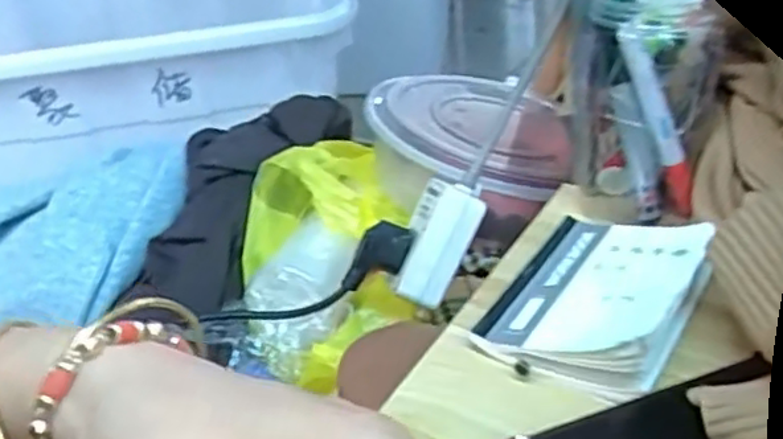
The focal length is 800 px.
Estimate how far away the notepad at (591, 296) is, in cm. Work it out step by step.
Edges: (469, 337), (714, 229)
Actual span ≈ 15.7 cm
Apparent span = √((714 - 469)² + (337 - 229)²) = 268 px
Depth = focal length × actual span / apparent span = 800 × 15.7 / 268 = 46.9 cm
